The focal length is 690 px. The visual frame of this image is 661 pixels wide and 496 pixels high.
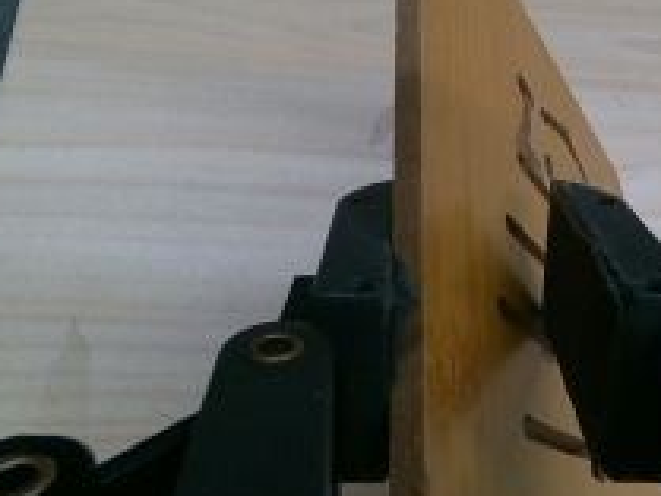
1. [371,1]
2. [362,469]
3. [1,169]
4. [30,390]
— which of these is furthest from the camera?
[371,1]

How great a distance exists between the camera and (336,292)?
0.08 meters

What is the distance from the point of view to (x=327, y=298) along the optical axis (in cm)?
7.6

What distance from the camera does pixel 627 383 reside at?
7.5 cm

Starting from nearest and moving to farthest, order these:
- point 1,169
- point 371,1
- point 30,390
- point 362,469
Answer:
point 362,469 < point 30,390 < point 1,169 < point 371,1

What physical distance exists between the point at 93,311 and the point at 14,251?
0.088 feet

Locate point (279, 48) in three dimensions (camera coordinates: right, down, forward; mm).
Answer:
(-16, -64, 221)

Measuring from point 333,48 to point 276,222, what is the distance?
0.07m

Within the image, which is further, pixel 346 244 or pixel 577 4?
pixel 577 4

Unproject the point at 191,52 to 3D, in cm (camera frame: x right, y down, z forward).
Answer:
(-4.3, -6.1, 21.8)

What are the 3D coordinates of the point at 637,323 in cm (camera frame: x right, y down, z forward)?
(3.4, 0.8, 7.3)

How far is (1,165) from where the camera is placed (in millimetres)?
198

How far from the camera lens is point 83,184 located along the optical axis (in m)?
0.20

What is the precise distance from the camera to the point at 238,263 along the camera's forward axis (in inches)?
7.56

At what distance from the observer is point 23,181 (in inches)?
7.74

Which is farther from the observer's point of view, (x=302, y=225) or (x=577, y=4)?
(x=577, y=4)

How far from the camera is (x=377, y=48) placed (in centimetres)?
22.5

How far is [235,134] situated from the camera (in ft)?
0.68

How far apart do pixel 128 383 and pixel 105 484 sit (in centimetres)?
11.4

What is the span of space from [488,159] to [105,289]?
11.6 centimetres

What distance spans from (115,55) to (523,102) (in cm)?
13.0

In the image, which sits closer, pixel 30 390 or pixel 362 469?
pixel 362 469

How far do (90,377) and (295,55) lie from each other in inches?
4.46
